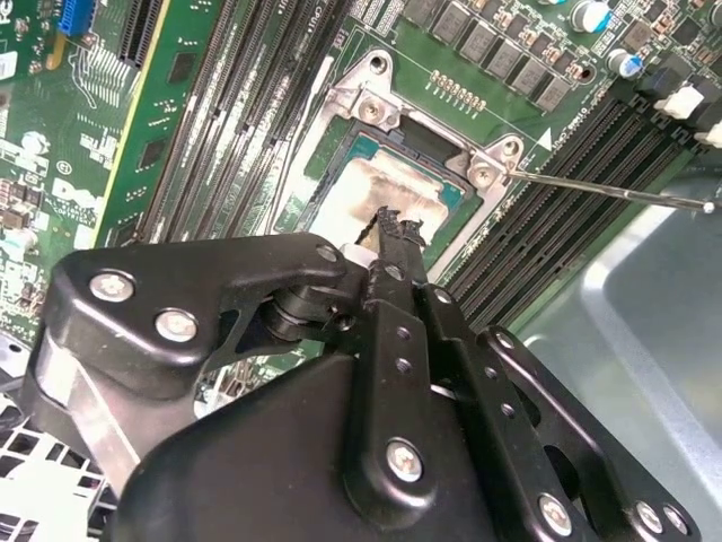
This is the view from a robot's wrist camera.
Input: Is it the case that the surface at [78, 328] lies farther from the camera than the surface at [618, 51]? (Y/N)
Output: N
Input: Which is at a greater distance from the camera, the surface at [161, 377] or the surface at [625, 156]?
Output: the surface at [625, 156]
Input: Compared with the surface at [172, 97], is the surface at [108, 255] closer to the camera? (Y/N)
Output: Y
